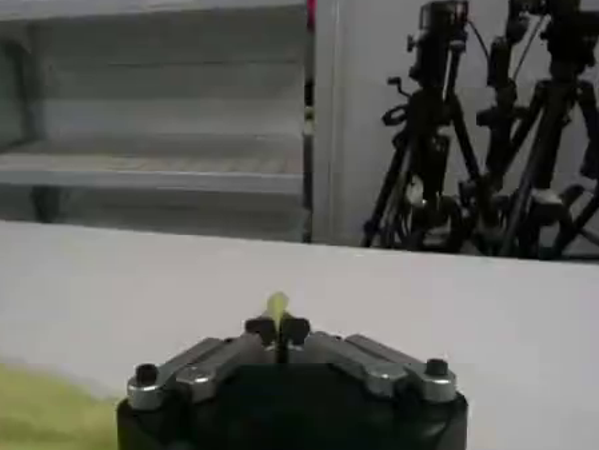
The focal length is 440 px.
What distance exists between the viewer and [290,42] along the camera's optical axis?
1.18m

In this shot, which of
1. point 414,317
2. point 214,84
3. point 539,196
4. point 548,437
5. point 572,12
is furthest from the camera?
point 214,84

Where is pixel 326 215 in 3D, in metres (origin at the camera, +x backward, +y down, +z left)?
(-1.402, -0.029, -0.081)

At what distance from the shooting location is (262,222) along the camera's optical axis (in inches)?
53.35

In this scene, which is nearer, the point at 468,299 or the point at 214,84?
the point at 468,299

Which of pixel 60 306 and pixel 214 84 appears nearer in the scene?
pixel 60 306

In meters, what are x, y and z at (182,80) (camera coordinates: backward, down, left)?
(-1.261, -0.416, 0.341)

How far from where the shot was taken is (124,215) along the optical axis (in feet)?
4.65

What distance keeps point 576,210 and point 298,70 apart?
835 mm

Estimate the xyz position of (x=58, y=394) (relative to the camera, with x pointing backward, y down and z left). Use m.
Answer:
(-0.260, 0.105, 0.149)

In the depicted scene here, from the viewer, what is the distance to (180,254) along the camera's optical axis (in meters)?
0.45

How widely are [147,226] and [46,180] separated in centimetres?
42.8

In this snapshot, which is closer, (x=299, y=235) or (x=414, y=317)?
(x=414, y=317)

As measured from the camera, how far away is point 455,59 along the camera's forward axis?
2.691ft

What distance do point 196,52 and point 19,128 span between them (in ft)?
2.08

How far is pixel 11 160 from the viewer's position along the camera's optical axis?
1.11 m

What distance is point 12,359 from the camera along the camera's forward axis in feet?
0.99

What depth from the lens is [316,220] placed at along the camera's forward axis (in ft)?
4.56

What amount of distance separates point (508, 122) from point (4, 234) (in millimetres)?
931

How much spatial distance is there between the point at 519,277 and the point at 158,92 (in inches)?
45.45

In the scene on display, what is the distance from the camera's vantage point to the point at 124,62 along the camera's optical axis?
4.150ft

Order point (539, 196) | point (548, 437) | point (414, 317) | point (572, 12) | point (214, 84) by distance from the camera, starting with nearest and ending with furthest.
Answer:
point (548, 437), point (414, 317), point (572, 12), point (539, 196), point (214, 84)

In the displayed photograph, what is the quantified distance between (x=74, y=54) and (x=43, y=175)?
47.4 centimetres
